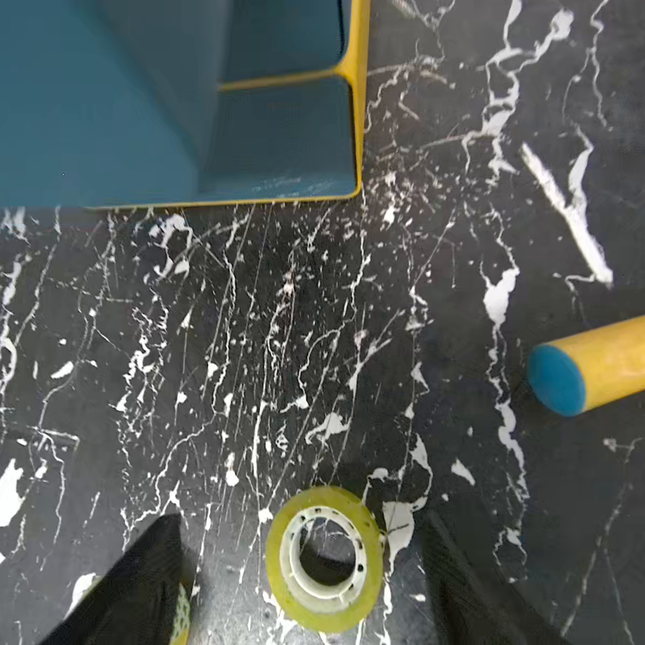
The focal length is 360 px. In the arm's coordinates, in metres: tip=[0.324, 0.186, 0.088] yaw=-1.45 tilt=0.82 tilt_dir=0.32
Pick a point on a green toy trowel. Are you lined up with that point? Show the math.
Green toy trowel: pixel (589, 368)
Going straight down, the gripper lands at: (336, 505)
Gap right in the image ≈ 0.092 m
Gap up in the image ≈ 0.045 m
Image right, in the arm's axes = (cos(yaw), sin(yaw)) = (cos(-1.45), sin(-1.45)) = (0.121, -0.993)
Image up, in the arm's axes = (-sin(yaw), cos(yaw)) = (0.993, 0.121)
Move = gap right × image right + gap up × image up = 0.092 × (0.121, -0.993) + 0.045 × (0.993, 0.121) = (0.056, -0.086) m
Goal = tip + move = (0.324, 0.186) + (0.056, -0.086) = (0.380, 0.100) m
Length of the move = √(0.056² + (-0.086)²) = 0.103 m
Lined up (within 0.02 m)? 0.103 ≥ 0.02, so no
